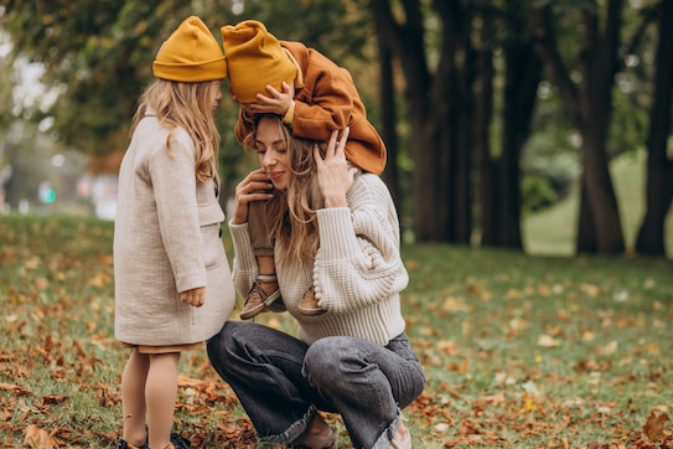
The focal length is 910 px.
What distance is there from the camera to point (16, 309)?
250 inches

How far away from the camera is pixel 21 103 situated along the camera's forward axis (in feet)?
60.3

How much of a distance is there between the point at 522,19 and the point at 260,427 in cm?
1239

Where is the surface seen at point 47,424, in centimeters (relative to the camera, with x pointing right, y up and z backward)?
(-127, -88, -398)

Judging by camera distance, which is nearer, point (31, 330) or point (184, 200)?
point (184, 200)

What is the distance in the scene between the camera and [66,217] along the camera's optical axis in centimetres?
1855

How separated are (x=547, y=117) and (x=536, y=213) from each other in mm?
18091

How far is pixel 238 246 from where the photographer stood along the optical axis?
4.13m

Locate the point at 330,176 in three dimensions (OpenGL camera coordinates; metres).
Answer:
(-0.03, 0.20, -3.85)

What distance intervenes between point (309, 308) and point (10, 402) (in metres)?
1.46

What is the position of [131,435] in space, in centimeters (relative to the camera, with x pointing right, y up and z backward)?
(-86, -89, -384)

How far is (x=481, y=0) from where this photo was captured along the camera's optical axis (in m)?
14.7

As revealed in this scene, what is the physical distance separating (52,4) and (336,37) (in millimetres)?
5846

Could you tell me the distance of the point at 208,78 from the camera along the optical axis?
12.2 feet

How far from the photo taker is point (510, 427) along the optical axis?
5.24 metres

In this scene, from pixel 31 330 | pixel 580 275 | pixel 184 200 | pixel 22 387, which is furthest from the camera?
pixel 580 275

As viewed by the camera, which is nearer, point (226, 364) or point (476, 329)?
point (226, 364)

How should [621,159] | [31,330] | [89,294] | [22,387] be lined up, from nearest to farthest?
[22,387] < [31,330] < [89,294] < [621,159]

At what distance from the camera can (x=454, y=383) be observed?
6249 millimetres

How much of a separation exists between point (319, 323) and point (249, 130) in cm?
91

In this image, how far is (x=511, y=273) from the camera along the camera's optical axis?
11.8 m

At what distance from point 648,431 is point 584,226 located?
40.3 feet

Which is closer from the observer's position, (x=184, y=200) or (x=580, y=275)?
(x=184, y=200)
